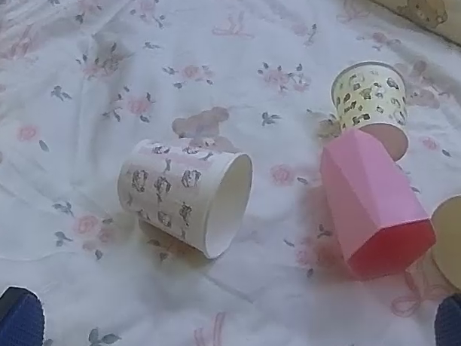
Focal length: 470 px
Sweeping a sheet leftward across the whole view, which ends up covered last: the pink faceted cup at pixel (x=373, y=209) or the patterned white cup at pixel (x=186, y=194)?
Answer:
The patterned white cup.
Would a hand coming straight in from the left edge of the frame pass the patterned white cup at pixel (x=186, y=194)'s horizontal position before reaching the pink faceted cup at pixel (x=373, y=209)'s?
Answer:
Yes.
